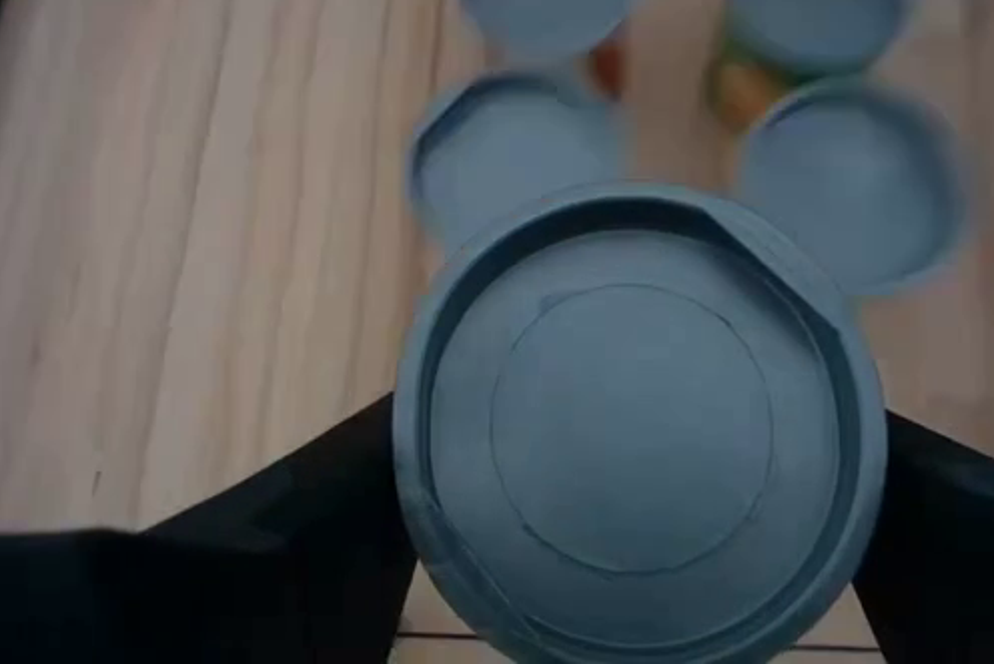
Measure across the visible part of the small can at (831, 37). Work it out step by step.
Physical size: about 6.0 cm
Opposite edges: (718, 37), (894, 37)
Size in pixels = 894 - 718 = 176 px
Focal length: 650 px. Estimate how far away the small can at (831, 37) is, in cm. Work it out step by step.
Distance from the camera = focal length * physical size / size in pixels = 650 * 6.0 / 176 = 22.2 cm
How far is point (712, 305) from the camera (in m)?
0.090
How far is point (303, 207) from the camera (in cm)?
32.2
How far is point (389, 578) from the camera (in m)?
0.082
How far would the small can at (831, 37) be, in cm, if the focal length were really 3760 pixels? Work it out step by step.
Distance from the camera = focal length * physical size / size in pixels = 3760 * 6.0 / 176 = 128.2 cm
